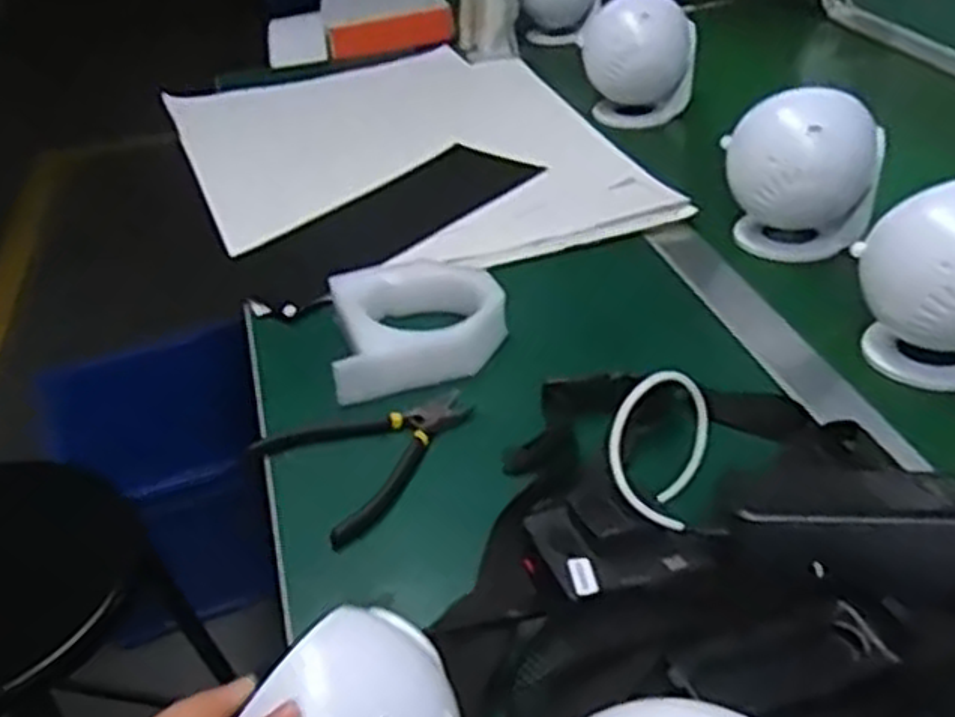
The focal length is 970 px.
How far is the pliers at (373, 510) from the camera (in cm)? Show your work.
Edges: (328, 539), (474, 408)
Real size parallel to the image plane ≈ 12.6 cm
Apparent size = √((474 − 328)² + (539 − 408)²) = 196 px
Depth = focal length × real size / apparent size = 970 × 12.6 / 196 = 62.4 cm
